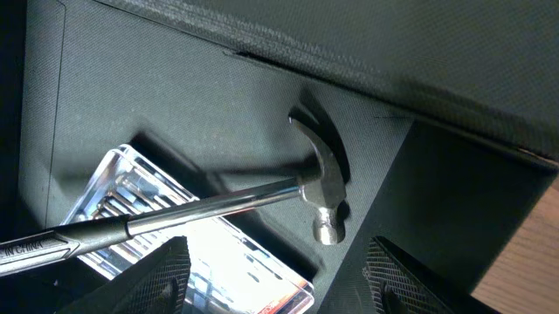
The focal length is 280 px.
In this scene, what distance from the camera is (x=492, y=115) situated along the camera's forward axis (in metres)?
0.136

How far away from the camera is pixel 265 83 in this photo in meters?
0.139

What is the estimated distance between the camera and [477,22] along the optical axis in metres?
0.125

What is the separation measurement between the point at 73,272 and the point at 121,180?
0.079 m

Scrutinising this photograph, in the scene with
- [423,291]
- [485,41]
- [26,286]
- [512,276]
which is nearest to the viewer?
[423,291]

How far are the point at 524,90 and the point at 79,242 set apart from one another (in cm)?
21.2

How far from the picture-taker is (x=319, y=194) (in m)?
0.143

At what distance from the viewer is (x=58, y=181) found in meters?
0.164

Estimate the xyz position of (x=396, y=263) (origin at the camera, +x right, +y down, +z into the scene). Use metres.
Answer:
(0.031, 0.029, 0.075)

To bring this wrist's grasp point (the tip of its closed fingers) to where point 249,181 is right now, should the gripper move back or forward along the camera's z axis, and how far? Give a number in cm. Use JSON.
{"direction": "forward", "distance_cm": 6.0}

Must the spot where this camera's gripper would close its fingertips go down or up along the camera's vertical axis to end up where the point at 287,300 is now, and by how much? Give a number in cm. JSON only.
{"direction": "down", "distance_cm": 5.4}

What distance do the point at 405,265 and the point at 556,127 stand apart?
128mm

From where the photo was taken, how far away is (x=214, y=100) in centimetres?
14.3

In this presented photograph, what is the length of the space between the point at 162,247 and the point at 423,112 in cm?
12.8

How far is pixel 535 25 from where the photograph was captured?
0.124 metres

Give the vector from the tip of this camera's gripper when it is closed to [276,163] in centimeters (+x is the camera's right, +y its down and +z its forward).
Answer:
(0.0, -3.1, 5.6)

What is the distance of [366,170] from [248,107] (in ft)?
0.227

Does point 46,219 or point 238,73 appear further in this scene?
point 46,219

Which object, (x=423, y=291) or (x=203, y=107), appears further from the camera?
(x=203, y=107)

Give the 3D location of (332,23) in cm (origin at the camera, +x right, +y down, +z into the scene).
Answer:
(2.5, -6.0, 12.9)

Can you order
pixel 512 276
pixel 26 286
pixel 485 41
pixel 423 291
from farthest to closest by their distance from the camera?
pixel 26 286 > pixel 512 276 > pixel 485 41 > pixel 423 291

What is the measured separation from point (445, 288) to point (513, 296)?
15.6 centimetres

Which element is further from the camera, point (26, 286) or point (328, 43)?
point (26, 286)

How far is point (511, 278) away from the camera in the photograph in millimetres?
161

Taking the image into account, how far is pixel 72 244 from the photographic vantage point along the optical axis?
0.391 feet

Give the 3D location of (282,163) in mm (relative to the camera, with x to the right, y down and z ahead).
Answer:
(3, 4, 150)

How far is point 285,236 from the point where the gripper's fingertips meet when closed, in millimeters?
69
